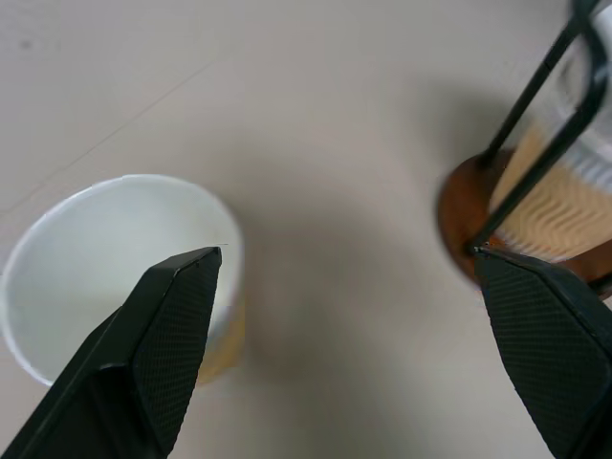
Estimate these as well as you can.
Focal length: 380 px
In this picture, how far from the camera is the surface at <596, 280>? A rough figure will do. ~19 centimetres
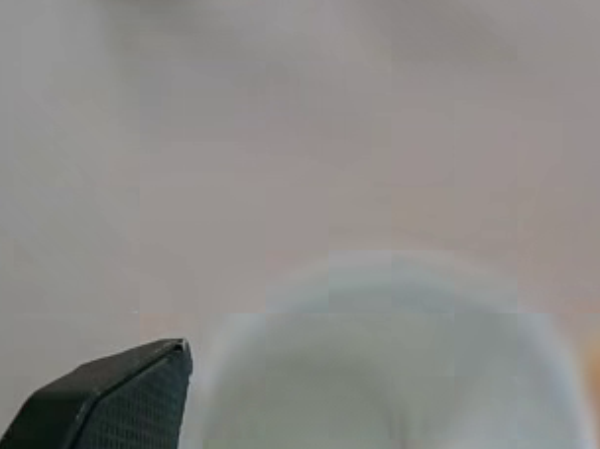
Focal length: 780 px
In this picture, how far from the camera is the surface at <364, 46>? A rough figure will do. ~24 centimetres
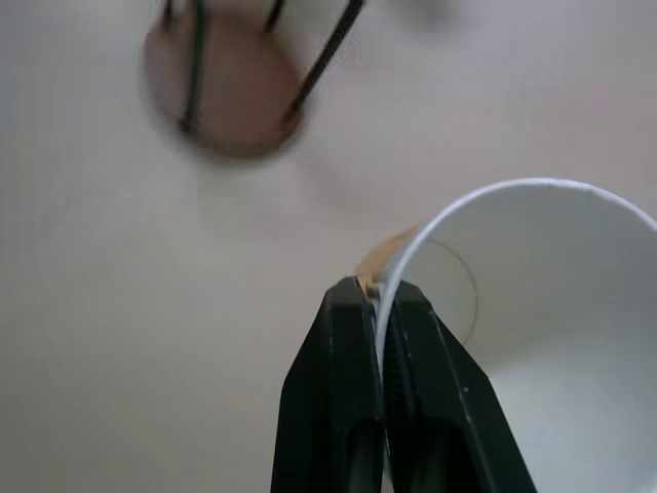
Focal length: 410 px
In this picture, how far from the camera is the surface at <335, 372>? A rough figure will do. ~6 centimetres
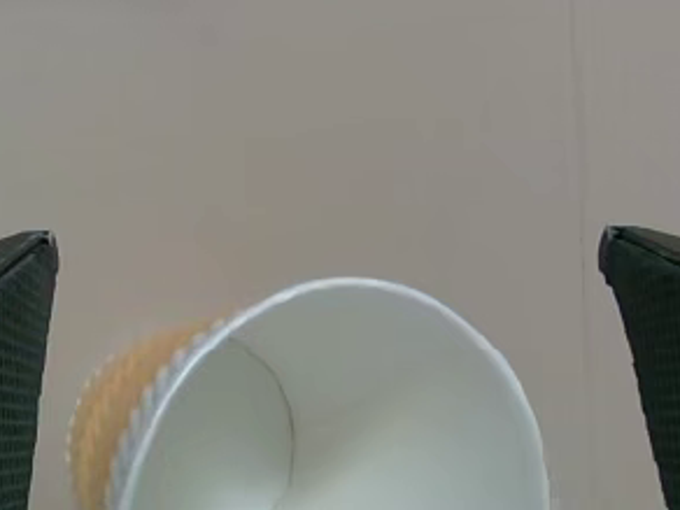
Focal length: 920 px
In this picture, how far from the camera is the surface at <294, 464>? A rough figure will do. ~23 centimetres
